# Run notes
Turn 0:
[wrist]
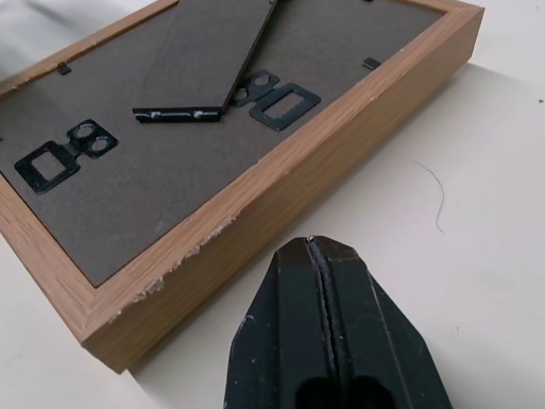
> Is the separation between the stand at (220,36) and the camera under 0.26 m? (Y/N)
Y
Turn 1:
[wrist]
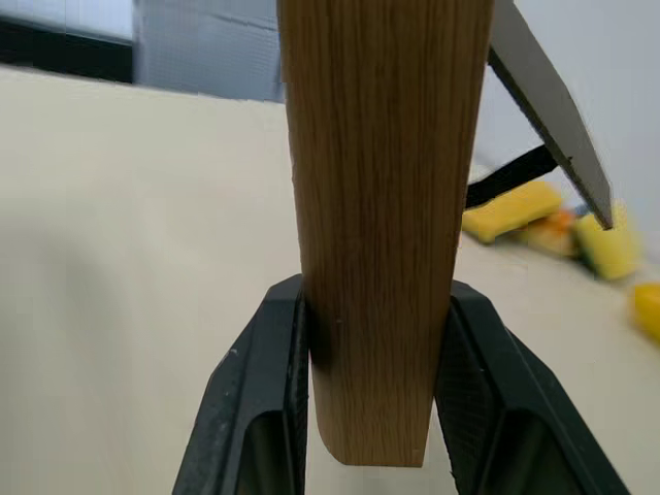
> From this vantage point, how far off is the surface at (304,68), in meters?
0.061 m
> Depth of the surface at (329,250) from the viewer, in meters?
0.072 m
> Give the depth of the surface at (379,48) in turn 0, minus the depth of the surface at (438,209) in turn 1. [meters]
0.079 m
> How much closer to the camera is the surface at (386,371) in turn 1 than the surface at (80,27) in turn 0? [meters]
0.150 m
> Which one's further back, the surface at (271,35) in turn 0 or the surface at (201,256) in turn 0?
the surface at (271,35) in turn 0
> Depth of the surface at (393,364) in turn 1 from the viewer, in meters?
0.080 m
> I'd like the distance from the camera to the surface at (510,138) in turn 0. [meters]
0.144 m
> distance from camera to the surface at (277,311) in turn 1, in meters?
0.079 m
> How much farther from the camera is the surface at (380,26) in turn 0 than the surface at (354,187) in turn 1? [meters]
0.091 m
